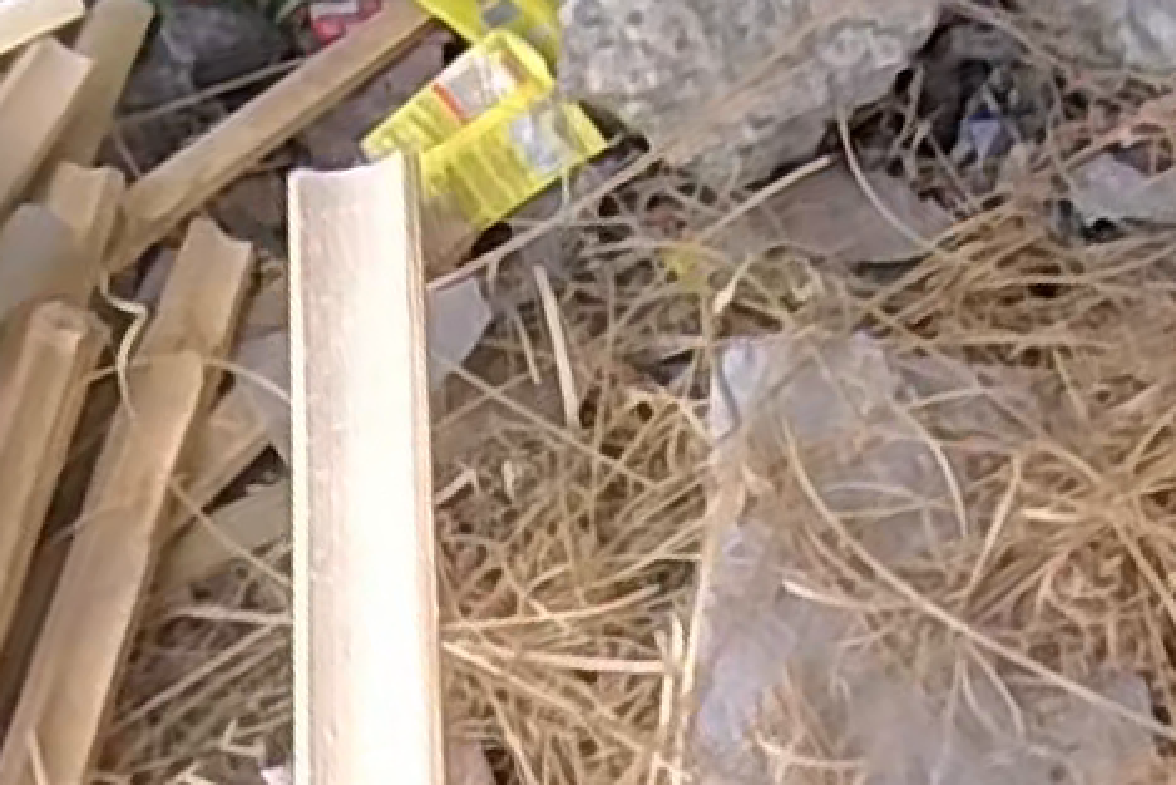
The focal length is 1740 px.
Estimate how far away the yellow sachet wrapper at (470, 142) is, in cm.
108.2
